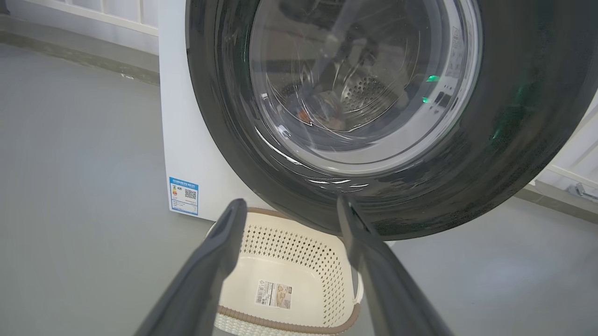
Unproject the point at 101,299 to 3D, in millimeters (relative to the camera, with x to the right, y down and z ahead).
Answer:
(-341, 239, 376)

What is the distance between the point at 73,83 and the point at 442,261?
1.407m

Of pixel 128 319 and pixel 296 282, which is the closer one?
pixel 128 319

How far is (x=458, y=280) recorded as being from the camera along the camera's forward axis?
2.096 feet

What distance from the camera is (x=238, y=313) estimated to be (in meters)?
0.314

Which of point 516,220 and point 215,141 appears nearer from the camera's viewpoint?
point 215,141

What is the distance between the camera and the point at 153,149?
0.685 m

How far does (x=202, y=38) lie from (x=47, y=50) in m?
1.041

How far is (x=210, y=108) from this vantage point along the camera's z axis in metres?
0.354

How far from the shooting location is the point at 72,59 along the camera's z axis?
2.930 feet

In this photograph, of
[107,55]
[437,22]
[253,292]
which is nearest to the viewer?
[437,22]

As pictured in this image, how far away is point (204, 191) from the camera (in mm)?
488

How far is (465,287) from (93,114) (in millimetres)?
1246

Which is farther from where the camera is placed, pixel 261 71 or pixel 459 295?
pixel 459 295

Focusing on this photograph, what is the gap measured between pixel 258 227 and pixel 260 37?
0.367m

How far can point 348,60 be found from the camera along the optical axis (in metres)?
0.358

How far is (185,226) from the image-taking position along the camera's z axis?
0.532m

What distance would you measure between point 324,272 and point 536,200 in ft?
4.245

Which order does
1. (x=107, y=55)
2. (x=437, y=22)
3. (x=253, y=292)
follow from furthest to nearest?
(x=107, y=55) → (x=253, y=292) → (x=437, y=22)

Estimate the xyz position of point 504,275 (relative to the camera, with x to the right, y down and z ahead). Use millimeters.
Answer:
(674, 372, 707)

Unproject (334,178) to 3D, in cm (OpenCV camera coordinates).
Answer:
(6.3, 3.0, 39.3)

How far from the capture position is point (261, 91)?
37.3 cm

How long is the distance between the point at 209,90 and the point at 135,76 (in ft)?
2.680
